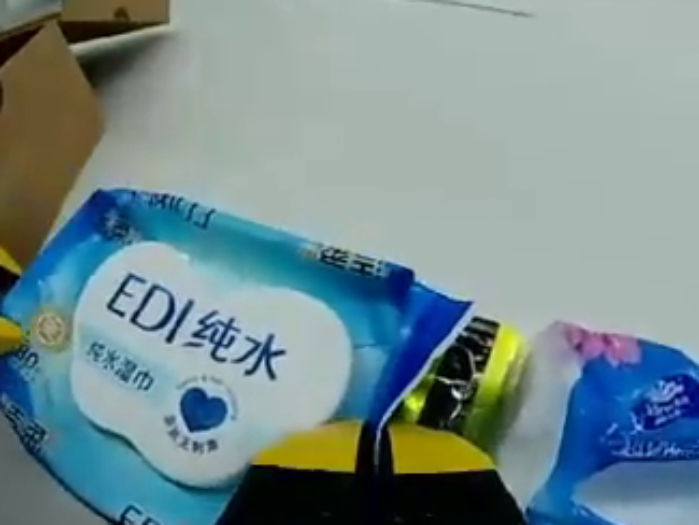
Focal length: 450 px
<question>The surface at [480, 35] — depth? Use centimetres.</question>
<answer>Depth: 28.8 centimetres.</answer>
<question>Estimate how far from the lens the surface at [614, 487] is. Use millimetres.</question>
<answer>Estimated at 79 millimetres.</answer>
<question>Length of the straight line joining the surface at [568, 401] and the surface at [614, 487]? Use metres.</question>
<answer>Around 0.025 metres.</answer>
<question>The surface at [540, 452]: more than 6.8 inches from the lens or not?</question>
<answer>no</answer>
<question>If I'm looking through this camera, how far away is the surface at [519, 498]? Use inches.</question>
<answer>The depth is 3.5 inches.</answer>
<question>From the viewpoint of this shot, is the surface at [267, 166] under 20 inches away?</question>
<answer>yes</answer>
